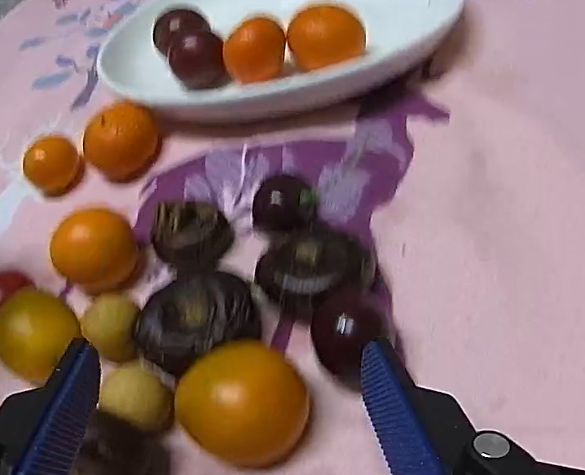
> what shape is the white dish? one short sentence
The white dish is a long oval.
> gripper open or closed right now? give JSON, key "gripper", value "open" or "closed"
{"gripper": "open"}
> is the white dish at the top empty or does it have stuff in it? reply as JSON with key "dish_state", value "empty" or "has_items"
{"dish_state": "has_items"}
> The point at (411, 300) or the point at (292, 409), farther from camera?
the point at (411, 300)
